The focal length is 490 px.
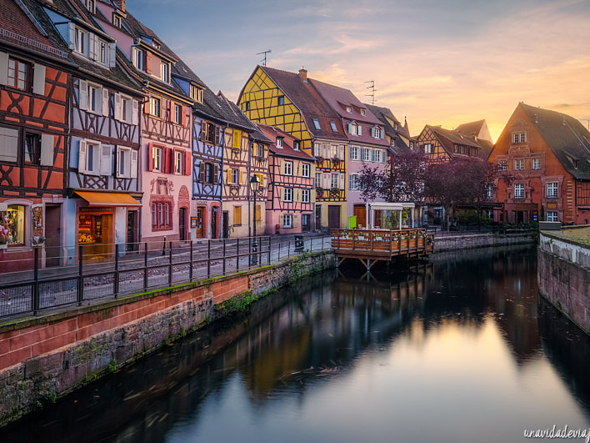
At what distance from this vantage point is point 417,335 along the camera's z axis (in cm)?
1691

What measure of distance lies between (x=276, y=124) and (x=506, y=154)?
28.6 m

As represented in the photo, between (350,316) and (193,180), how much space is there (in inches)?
532

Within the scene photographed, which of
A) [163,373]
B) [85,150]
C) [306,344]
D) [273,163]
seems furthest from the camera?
[273,163]

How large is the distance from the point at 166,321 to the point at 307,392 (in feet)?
14.4

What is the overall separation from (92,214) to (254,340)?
9.77m

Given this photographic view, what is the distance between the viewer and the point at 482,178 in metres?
47.1

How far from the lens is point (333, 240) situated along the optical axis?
29.7m

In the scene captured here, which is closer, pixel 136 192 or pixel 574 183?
pixel 136 192

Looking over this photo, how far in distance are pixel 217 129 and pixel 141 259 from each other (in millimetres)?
19622

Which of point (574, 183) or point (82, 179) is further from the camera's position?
point (574, 183)

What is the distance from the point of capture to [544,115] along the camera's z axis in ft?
191

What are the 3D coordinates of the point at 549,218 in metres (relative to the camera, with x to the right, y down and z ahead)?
(27.47, -0.27, 52.73)

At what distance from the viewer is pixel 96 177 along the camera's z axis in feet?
65.3

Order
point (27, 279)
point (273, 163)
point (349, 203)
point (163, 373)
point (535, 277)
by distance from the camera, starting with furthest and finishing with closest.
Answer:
point (349, 203)
point (273, 163)
point (535, 277)
point (163, 373)
point (27, 279)

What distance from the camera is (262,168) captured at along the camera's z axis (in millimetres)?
37996

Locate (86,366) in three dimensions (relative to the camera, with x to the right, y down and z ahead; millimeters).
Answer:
(-4368, 3034, 10211)

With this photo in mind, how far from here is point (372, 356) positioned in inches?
570

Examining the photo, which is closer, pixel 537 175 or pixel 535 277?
pixel 535 277

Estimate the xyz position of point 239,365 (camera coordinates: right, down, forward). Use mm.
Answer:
(-1485, 3863, 13084)

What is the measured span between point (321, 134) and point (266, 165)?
9113 millimetres

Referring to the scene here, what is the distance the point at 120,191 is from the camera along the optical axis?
21.5 m

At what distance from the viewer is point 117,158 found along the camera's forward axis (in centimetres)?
2124
